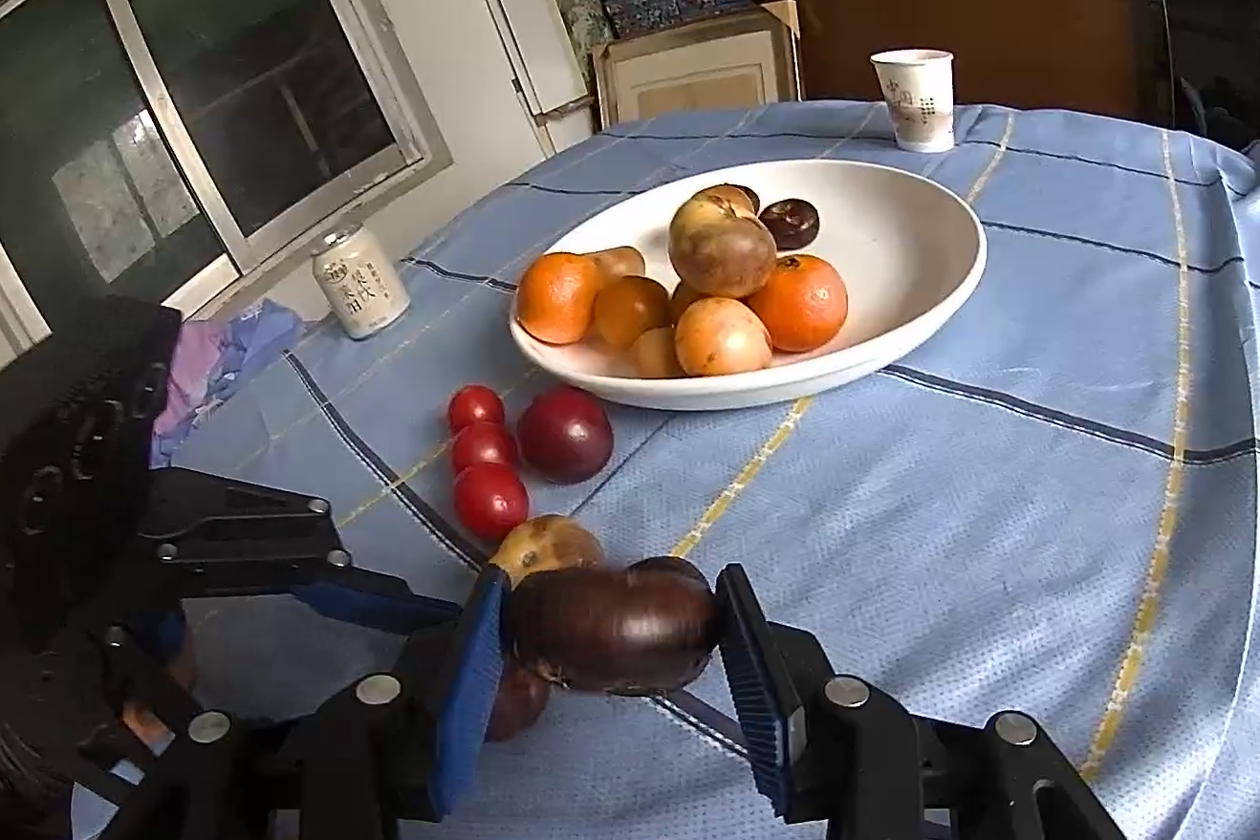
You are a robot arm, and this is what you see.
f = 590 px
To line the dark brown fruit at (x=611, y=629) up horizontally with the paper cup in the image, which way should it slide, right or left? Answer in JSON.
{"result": "right"}
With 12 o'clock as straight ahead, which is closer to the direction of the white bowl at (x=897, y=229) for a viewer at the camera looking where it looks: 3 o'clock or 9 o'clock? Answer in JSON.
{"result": "3 o'clock"}
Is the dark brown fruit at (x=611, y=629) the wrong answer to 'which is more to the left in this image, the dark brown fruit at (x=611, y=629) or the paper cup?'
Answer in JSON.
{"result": "no"}
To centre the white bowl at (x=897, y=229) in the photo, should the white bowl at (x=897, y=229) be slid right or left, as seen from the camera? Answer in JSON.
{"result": "left"}
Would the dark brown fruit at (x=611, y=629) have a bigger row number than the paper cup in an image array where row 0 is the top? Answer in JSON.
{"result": "yes"}
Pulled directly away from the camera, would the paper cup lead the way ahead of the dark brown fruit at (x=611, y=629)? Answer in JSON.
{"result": "yes"}
